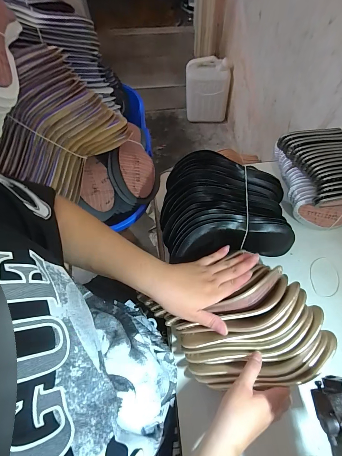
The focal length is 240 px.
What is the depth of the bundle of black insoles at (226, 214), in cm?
49.2
